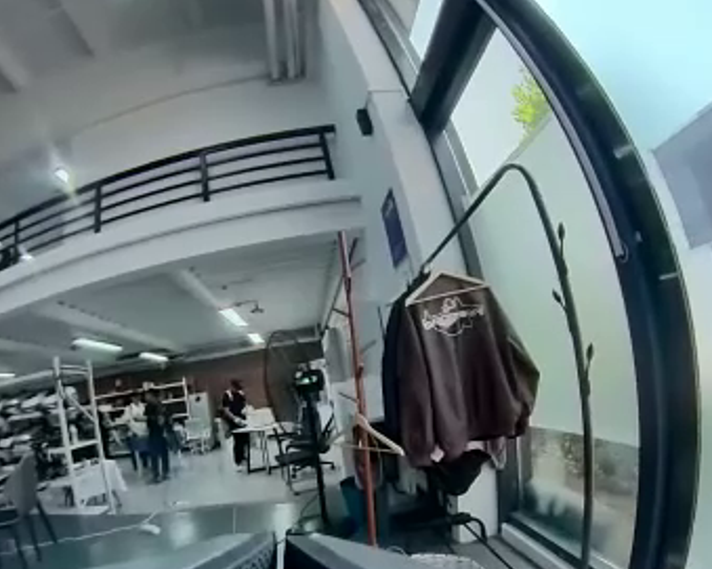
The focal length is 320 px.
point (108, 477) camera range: 97.2 inches
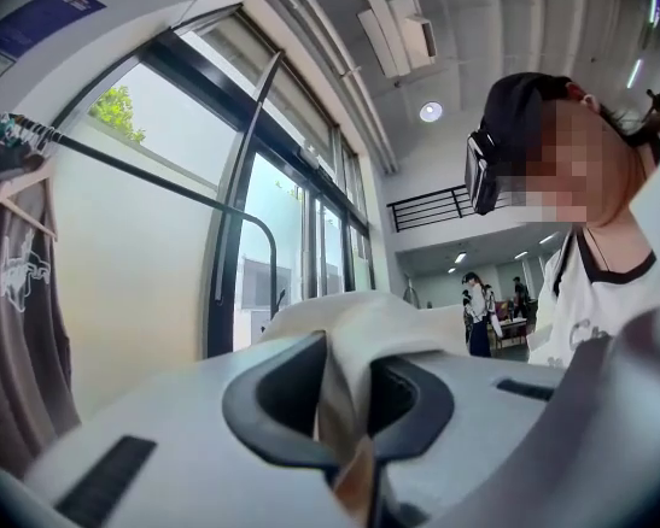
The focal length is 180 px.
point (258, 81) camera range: 48.2 inches
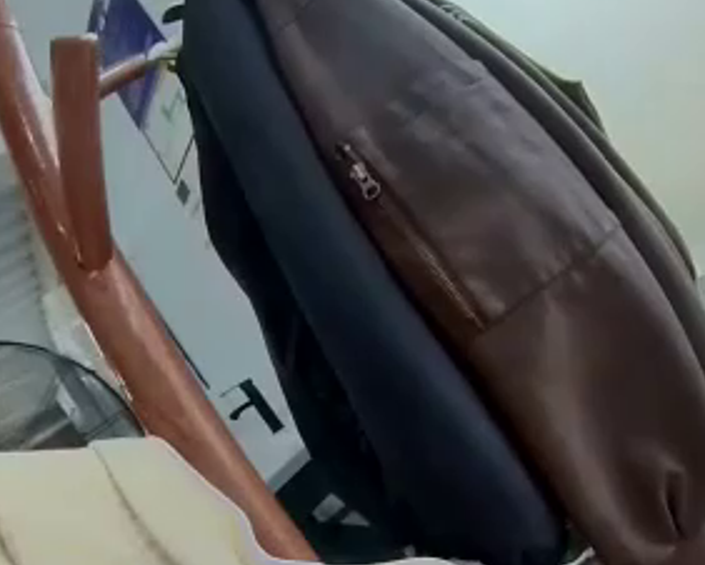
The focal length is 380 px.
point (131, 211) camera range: 49.5 inches
